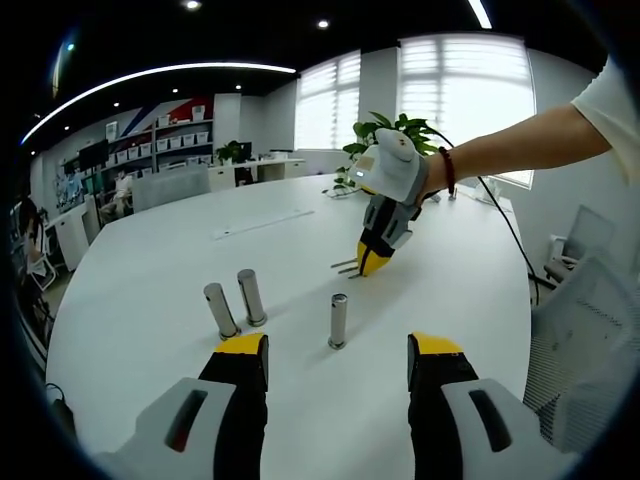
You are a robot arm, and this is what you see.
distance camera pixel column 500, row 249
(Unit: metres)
0.428 metres

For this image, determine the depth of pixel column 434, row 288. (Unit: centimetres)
29.3 centimetres

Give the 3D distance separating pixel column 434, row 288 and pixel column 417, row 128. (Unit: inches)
27.6 inches

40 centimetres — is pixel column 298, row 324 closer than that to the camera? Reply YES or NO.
YES

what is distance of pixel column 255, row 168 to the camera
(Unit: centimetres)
390.8 centimetres

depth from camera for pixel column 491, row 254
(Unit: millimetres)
399 millimetres

